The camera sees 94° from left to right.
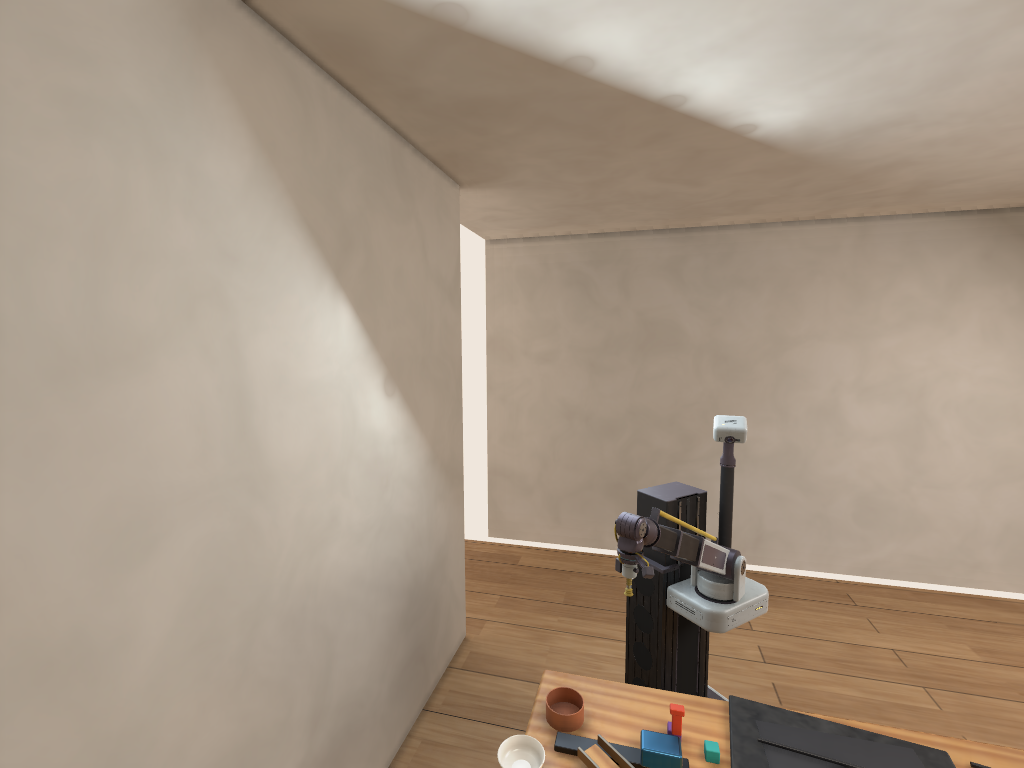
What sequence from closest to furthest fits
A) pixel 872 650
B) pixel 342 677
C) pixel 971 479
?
1. pixel 342 677
2. pixel 872 650
3. pixel 971 479

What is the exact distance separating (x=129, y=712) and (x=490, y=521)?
3.534 metres

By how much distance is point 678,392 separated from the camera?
153.36 inches

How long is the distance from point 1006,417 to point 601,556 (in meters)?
3.049

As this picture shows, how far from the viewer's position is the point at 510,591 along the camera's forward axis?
348.0cm

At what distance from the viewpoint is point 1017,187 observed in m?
2.805

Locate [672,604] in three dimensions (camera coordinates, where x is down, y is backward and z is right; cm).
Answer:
(86.4, -187.2, 62.9)

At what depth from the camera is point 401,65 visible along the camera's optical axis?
152.7 cm

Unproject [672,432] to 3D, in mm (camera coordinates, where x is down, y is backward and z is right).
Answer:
(399, -3936, 1322)

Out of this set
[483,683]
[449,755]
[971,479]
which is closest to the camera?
[449,755]

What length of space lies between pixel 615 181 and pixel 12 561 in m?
2.737

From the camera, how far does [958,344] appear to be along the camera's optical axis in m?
3.380

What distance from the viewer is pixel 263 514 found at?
1338 mm

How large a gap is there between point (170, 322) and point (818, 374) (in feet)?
13.150

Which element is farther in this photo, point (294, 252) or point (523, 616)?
point (523, 616)

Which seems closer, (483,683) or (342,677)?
(342,677)

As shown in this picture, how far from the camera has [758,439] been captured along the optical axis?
12.377ft

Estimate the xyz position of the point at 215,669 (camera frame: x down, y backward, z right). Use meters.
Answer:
(0.713, -1.194, -0.741)

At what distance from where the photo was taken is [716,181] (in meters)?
2.671

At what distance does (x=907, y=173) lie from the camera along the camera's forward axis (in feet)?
8.387

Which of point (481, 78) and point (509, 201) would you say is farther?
point (509, 201)

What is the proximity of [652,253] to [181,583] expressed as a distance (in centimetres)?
366.4

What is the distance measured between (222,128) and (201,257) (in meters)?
0.337
